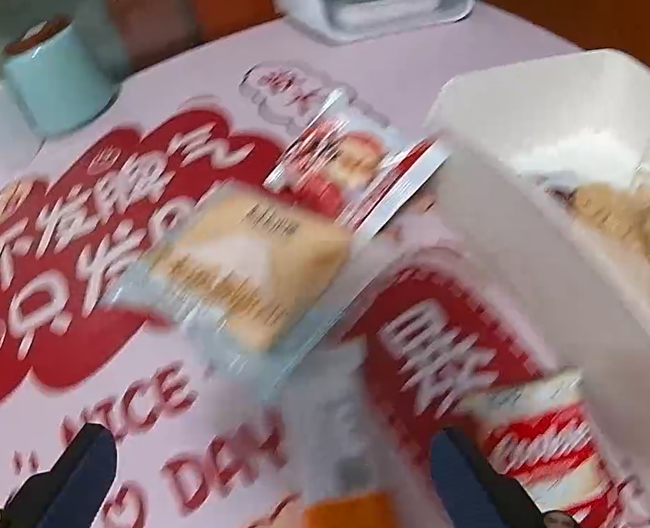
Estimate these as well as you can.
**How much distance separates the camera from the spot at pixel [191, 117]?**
42.7 cm

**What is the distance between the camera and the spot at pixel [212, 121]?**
41.4 cm

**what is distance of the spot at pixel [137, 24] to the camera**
52.8 cm

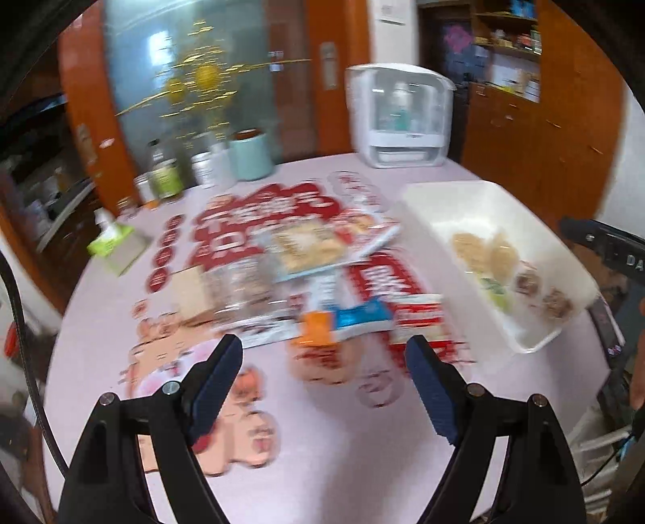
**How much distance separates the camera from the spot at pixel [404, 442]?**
20.1 cm

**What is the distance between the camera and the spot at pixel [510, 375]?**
22.7 cm

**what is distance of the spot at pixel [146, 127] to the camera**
50.9 cm

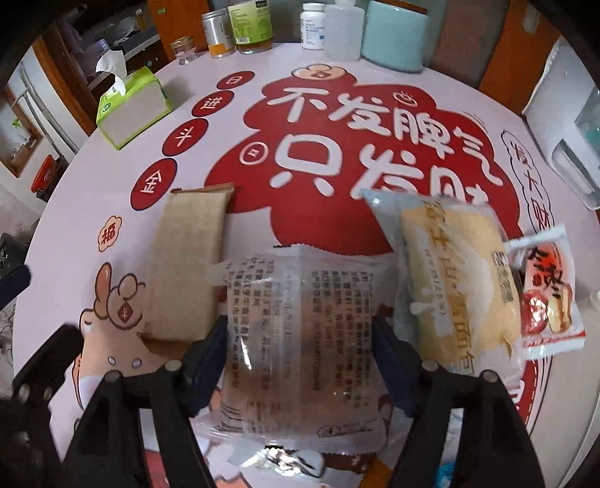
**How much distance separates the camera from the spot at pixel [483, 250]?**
11.8 cm

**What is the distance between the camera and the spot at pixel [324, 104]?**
21.2 cm

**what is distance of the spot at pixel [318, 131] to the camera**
19.5 cm

